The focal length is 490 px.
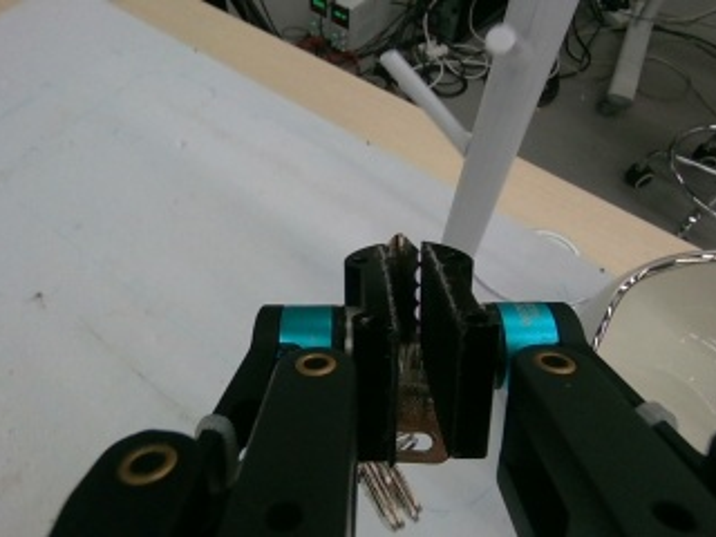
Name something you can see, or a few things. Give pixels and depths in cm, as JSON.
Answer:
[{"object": "shiny metal bowl", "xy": [708, 336], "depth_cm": 25.8}]

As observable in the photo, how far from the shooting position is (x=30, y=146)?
0.38 m

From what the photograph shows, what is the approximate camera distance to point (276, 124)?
1.330 feet

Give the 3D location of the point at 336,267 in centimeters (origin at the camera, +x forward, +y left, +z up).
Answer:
(33.6, 1.5, 0.1)

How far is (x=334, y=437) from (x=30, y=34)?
0.56 meters

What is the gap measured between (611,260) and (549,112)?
1.21m

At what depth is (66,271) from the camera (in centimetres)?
32.5

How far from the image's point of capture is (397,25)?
157.6 centimetres

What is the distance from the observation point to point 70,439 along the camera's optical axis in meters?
0.27

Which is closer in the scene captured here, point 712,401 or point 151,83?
point 712,401

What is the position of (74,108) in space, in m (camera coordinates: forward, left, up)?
(0.408, 0.240, 0.136)

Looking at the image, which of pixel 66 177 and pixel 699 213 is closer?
pixel 66 177

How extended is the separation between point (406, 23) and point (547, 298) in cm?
149.4

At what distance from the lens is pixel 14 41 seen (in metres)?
0.45

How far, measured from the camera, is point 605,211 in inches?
15.66

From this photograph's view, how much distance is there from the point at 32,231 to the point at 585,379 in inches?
15.07

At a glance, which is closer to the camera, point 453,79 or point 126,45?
point 126,45

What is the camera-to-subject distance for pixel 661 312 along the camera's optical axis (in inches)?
9.94
